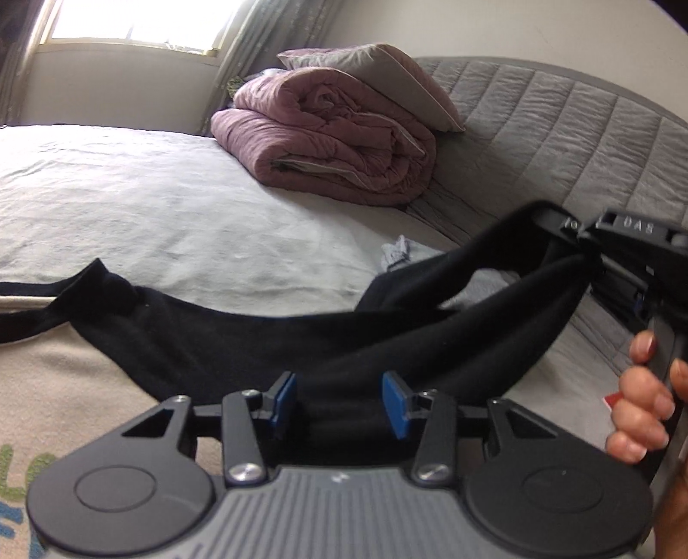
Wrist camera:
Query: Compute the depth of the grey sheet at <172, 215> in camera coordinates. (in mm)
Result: 341 mm
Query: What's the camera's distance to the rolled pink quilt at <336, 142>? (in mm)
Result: 680 mm
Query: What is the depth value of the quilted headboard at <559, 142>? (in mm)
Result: 596 mm
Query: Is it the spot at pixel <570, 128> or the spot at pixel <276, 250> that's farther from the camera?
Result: the spot at pixel <570, 128>
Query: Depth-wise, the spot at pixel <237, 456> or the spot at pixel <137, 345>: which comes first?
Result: the spot at pixel <237, 456>
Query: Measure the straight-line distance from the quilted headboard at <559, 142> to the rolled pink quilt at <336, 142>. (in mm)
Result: 573 mm
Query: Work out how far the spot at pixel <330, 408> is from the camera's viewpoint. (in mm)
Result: 150 mm
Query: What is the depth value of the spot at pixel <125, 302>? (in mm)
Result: 177 mm
